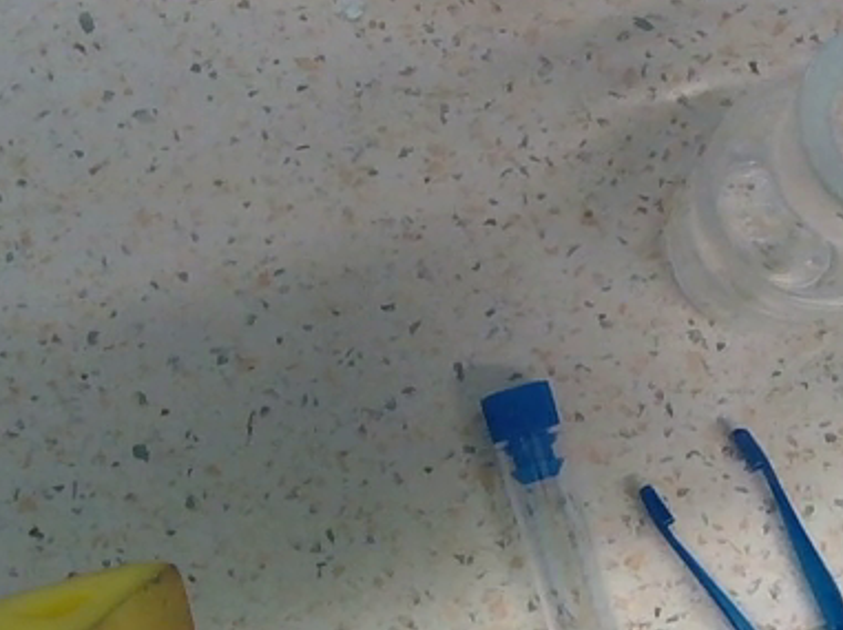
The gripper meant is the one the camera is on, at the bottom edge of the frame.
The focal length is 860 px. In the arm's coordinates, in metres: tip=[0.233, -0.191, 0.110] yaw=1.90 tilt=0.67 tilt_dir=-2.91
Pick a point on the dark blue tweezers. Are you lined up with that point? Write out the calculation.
Dark blue tweezers: pixel (824, 593)
Going straight down, the gripper lands at: (503, 545)
Error right in the image ≈ 0.069 m
Error up in the image ≈ -0.010 m
Image right, in the arm's axes = (cos(yaw), sin(yaw)) = (cos(1.90), sin(1.90)) = (-0.323, 0.946)
Image up, in the arm's axes = (-sin(yaw), cos(yaw)) = (-0.946, -0.323)
Move = error right × image right + error up × image up = 0.069 × (-0.323, 0.946) + (-0.010) × (-0.946, -0.323) = (-0.013, 0.069) m
New position = tip + move = (0.233, -0.191) + (-0.013, 0.069) = (0.220, -0.122) m
Length of the move = √((-0.013)² + 0.069²) = 0.070 m
Lined up (within 0.02 m)? 0.070 ≥ 0.02, so no
